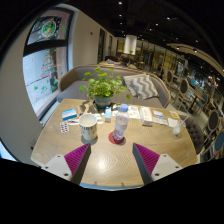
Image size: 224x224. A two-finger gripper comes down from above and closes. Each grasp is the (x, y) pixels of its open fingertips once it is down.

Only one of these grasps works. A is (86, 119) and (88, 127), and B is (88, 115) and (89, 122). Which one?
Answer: B

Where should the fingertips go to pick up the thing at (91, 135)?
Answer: [[79, 128], [97, 127]]

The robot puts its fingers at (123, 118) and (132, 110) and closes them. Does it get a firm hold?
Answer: No

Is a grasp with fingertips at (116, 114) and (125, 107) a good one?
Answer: Yes

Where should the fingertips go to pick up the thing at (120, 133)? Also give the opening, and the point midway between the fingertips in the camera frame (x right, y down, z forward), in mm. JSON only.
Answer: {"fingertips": [[116, 110], [129, 115]], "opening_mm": 56, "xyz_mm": [44, 5, 356]}

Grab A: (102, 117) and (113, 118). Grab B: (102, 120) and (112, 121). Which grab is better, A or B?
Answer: A

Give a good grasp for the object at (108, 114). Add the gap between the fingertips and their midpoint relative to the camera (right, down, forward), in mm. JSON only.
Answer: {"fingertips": [[103, 115], [112, 116]], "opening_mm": 61, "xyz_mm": [-32, 31, 601]}

